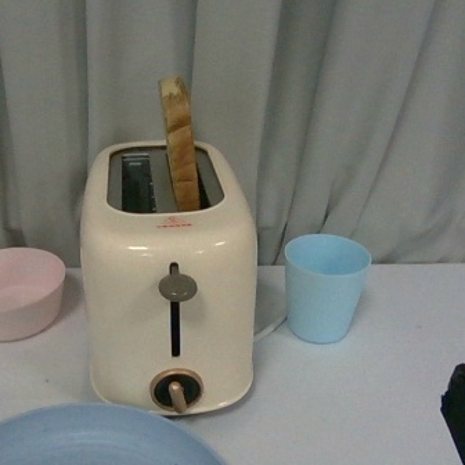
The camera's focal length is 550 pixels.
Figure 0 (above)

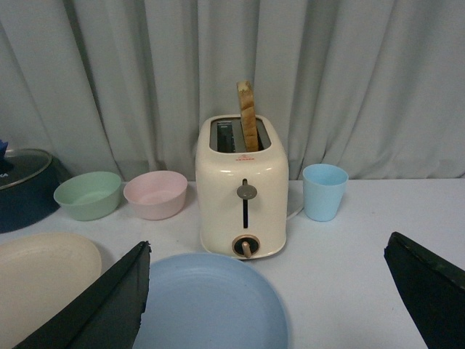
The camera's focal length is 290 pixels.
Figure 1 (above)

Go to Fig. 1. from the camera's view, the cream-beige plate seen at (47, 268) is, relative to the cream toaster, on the left.
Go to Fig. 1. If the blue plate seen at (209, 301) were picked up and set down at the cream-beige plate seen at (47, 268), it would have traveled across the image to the left.
